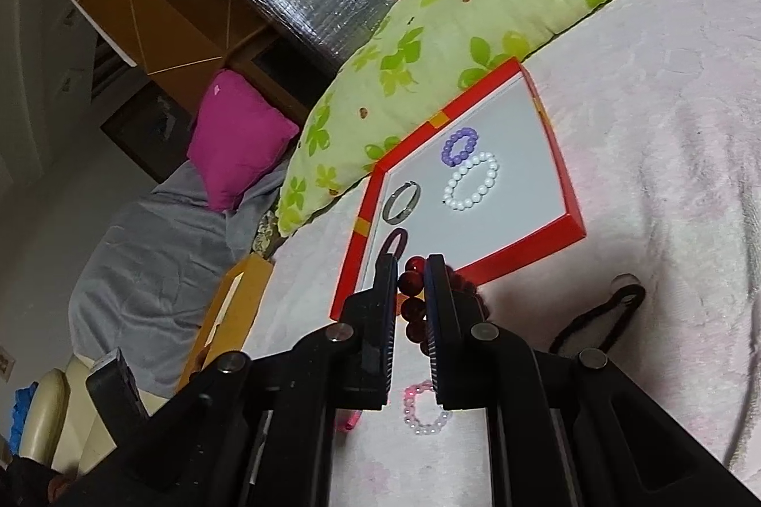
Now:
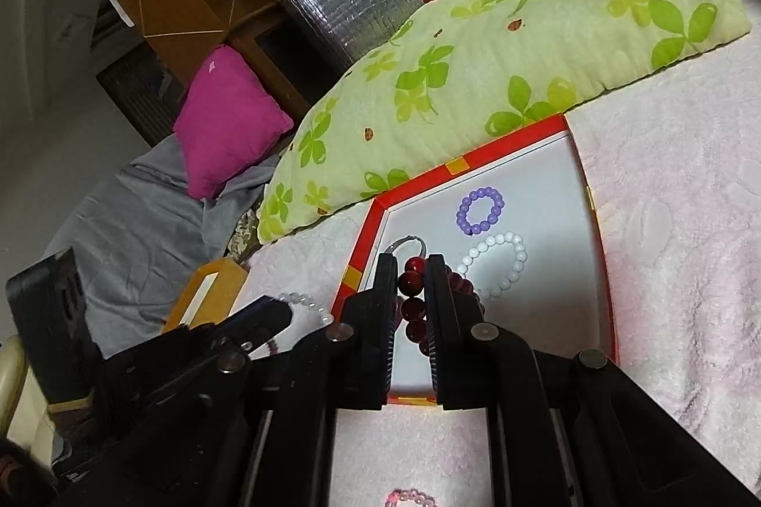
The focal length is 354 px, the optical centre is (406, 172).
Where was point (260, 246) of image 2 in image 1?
[283, 240]
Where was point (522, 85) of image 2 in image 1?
[481, 43]
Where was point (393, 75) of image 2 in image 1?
[377, 61]
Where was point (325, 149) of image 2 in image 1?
[328, 135]
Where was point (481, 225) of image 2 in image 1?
[461, 155]
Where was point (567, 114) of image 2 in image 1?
[524, 61]
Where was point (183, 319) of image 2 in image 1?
[216, 321]
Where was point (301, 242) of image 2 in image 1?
[318, 224]
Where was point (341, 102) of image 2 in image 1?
[337, 93]
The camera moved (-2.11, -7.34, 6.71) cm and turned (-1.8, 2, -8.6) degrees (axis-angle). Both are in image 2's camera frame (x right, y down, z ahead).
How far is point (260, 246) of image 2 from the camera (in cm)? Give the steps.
Match in image 1: (283, 240)
Lens distortion: too large to triangulate
Estimated depth ≈ 74.4 cm
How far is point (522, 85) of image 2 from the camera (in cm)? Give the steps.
Match in image 1: (481, 43)
Lens distortion: too large to triangulate
Estimated depth ≈ 38.2 cm
